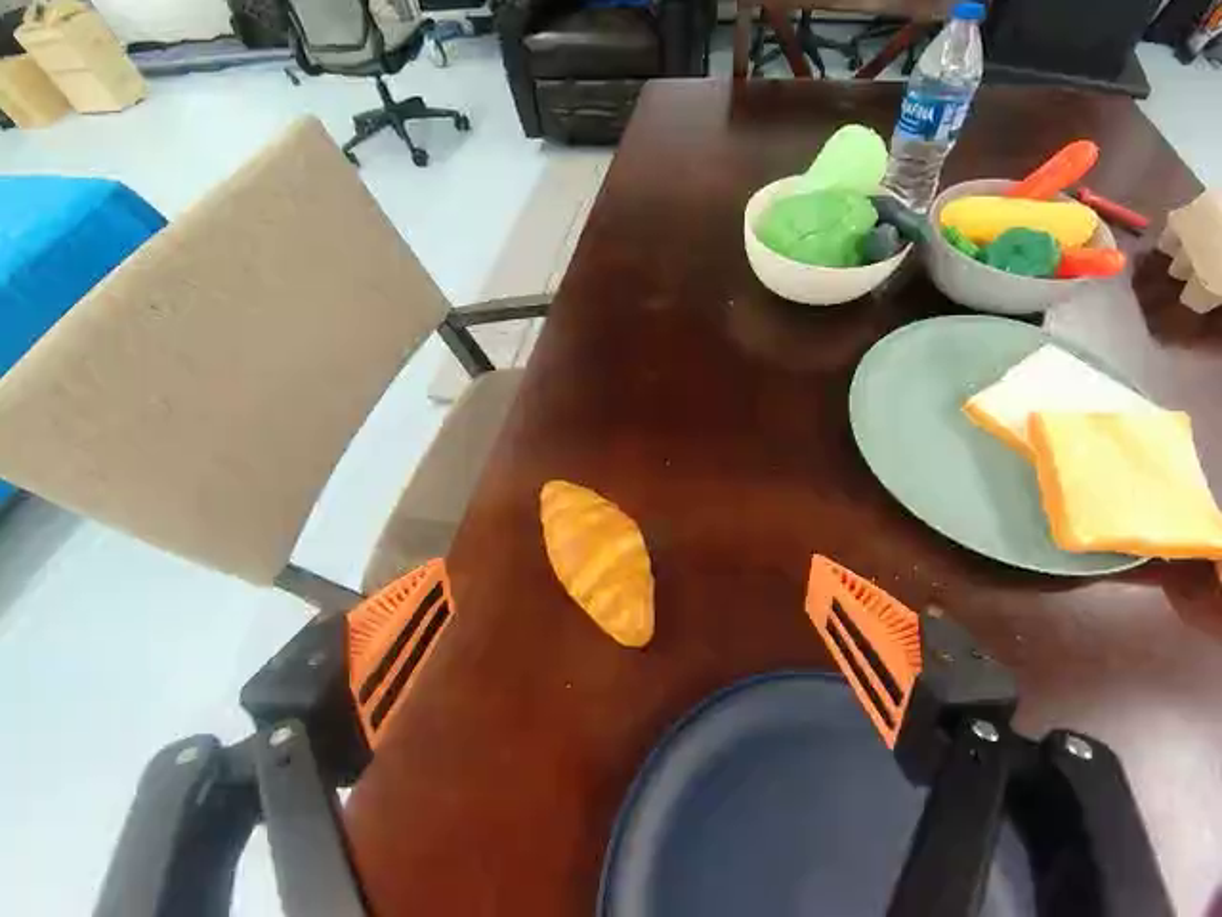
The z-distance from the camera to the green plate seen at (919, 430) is 38.6 cm.
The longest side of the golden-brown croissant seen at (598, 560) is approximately 12.2 cm.
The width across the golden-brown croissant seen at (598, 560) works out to 6.6 cm.
